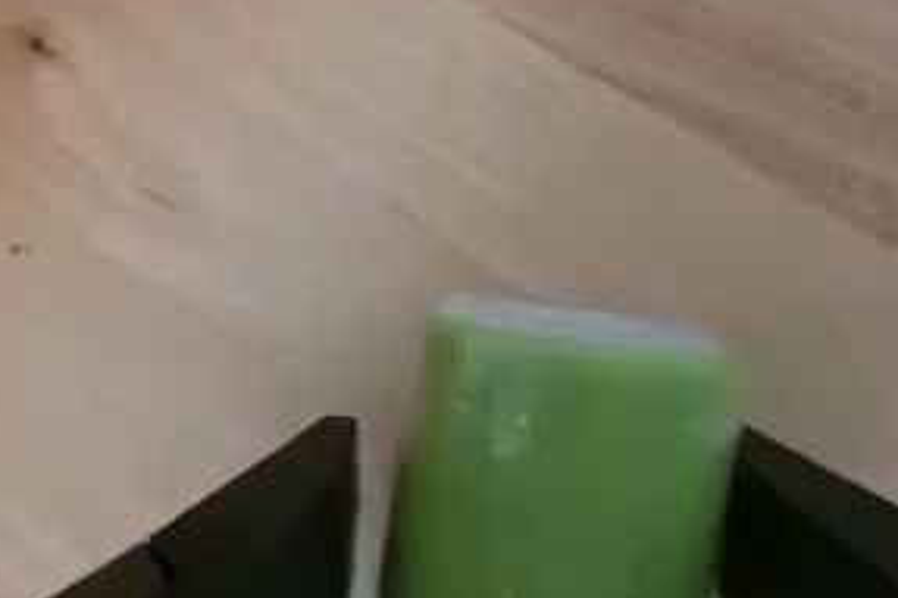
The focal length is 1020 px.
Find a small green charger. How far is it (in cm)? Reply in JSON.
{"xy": [555, 518], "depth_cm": 8.6}
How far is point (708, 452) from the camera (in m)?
0.088
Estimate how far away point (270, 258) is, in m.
0.115
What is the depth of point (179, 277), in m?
0.117
